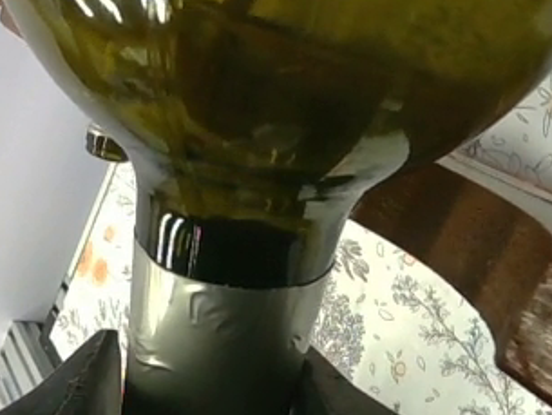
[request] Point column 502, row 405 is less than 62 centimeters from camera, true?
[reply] Yes
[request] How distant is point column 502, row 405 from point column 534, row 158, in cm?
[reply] Just about 12.3 centimeters.
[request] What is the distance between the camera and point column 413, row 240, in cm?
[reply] 11.7 centimeters from the camera.
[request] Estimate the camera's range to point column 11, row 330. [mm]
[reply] 791 millimeters from the camera.
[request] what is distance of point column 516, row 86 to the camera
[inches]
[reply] Estimated at 3.6 inches.
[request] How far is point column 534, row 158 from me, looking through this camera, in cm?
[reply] It's roughly 36.9 centimeters from the lens.
